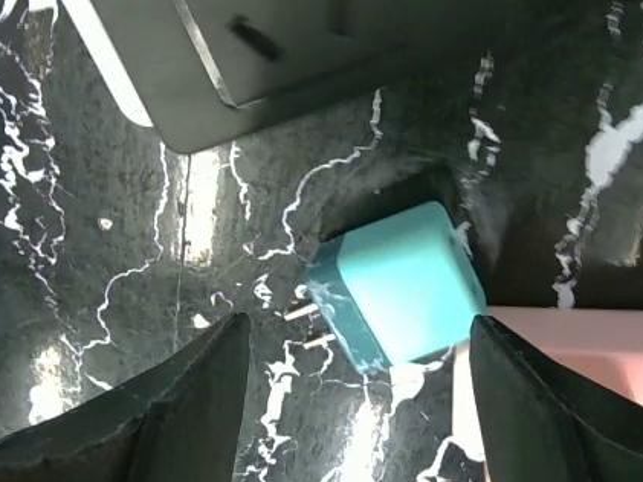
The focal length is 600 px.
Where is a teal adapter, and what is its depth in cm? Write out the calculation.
Location: (394, 287)
Edge pixels: (369, 225), (421, 355)
Size in the image = √((421 - 369)² + (355 - 225)²) = 140 px
Actual size ≈ 4.3 cm
Distance from the camera = focal length × actual size / size in the image = 600 × 4.3 / 140 = 18.4 cm
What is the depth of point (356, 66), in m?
0.085
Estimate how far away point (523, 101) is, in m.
0.171
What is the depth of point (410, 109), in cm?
17.7
